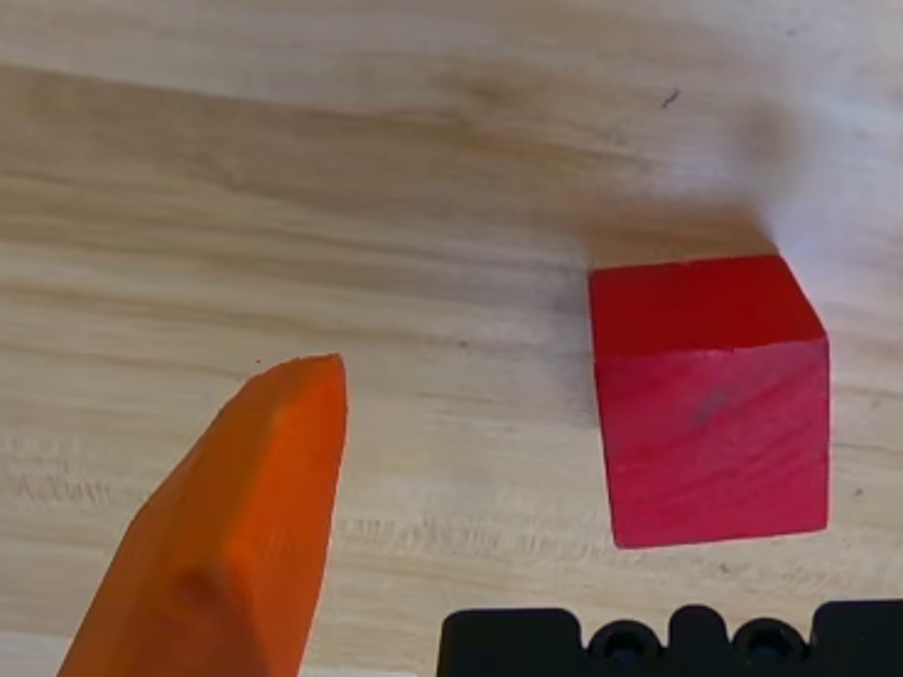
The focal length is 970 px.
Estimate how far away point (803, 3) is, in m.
0.177
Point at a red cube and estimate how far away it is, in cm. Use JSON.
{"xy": [712, 354], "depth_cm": 16.0}
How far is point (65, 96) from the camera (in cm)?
18.2
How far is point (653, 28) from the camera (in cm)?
17.9
